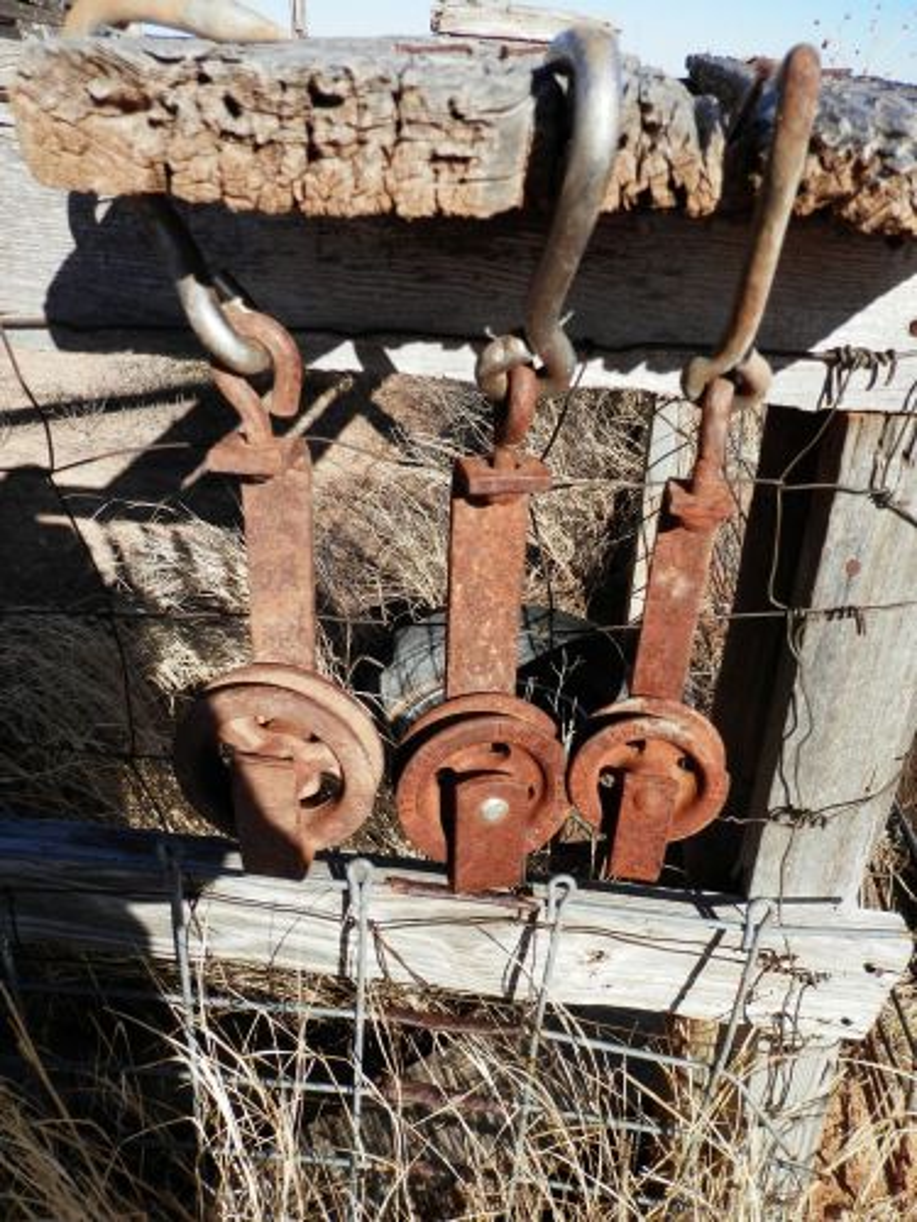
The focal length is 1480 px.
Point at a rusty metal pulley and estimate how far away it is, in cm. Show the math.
Pixel: (485, 724)
Endpoints: (456, 885), (588, 28)
Span in the image = √((588 - 456)² + (885 - 28)²) = 867 px
Actual span ≈ 55.3 cm
Distance = focal length · actual span / span in the image = 1480 · 55.3 / 867 = 94.4 cm
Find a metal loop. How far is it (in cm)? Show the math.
Pixel: (573, 211)
Endpoints: (500, 402), (607, 30)
Span in the image = √((607 - 500)² + (402 - 30)²) = 387 px
Actual span ≈ 19.9 cm
Distance = focal length · actual span / span in the image = 1480 · 19.9 / 387 = 76.1 cm
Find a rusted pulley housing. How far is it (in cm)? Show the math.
Pixel: (277, 700)
Endpoints: (257, 314), (287, 876)
Span in the image = √((287 - 257)² + (876 - 314)²) = 563 px
Actual span ≈ 35.9 cm
Distance = focal length · actual span / span in the image = 1480 · 35.9 / 563 = 94.4 cm
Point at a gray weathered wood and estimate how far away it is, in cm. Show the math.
Pixel: (341, 128)
Endpoints: (18, 108), (717, 147)
Span in the image = √((717 - 18)² + (147 - 108)²) = 700 px
Actual span ≈ 37.2 cm
Distance = focal length · actual span / span in the image = 1480 · 37.2 / 700 = 78.7 cm
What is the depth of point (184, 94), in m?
0.775
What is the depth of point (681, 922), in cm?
113.2
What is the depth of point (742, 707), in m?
1.252
